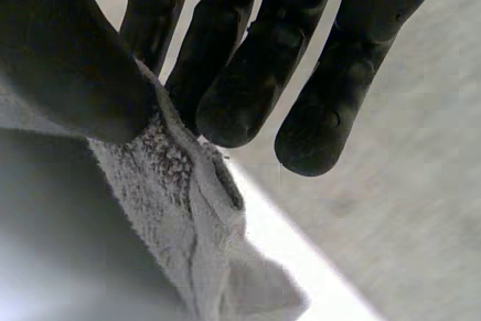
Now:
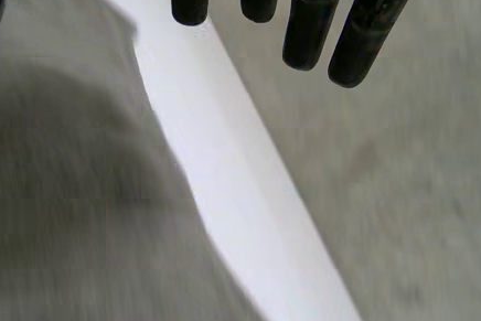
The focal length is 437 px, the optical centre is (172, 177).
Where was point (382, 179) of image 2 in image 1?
[284, 110]
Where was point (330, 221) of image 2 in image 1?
[255, 165]
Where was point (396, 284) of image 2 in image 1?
[327, 200]
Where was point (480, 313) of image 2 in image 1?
[404, 200]
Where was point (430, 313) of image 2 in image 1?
[364, 216]
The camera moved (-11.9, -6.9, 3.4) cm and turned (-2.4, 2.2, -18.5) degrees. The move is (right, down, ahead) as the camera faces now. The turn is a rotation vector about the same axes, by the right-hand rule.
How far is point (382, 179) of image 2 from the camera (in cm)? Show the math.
Match in image 1: (284, 110)
Lens distortion: small
Corrected for the turn = (284, 110) rotated by (2.4, -2.2, 18.5) degrees = (285, 128)
Parallax in x = 285 − 382 = -97 px
Pixels from centre = 285 − 172 = 113 px
Depth = (focal length × move right − pixels from centre × move ahead) / parallax = (437 × (-11.9) − 113 × 3.4) / (-97) = (-5200.3 − 384.2) / (-97) = -5584.5 / (-97) = 57.6 cm
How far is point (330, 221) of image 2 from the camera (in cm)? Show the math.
Match in image 1: (255, 165)
Lens distortion: small
Corrected for the turn = (255, 165) rotated by (2.4, -2.2, 18.5) degrees = (241, 171)
Parallax in x = 241 − 330 = -89 px
Pixels from centre = 241 − 172 = 69 px
Depth = (focal length × move right − pixels from centre × move ahead) / parallax = (437 × (-11.9) − 69 × 3.4) / (-89) = (-5200.3 − 234.6) / (-89) = -5434.9 / (-89) = 61.1 cm
